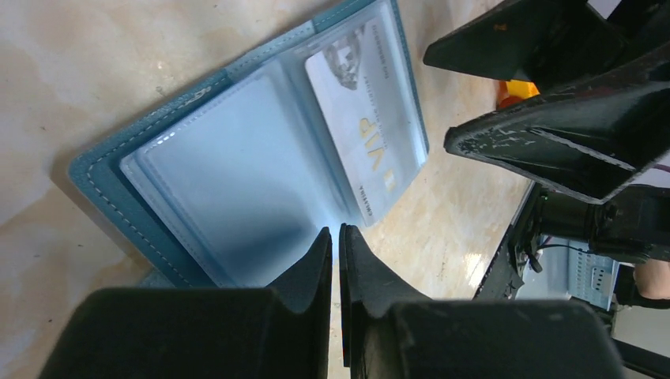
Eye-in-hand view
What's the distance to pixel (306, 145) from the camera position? 139 mm.
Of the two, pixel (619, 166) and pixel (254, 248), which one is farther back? Pixel (619, 166).
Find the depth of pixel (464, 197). 305 mm.
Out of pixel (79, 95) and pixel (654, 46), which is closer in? Pixel (79, 95).
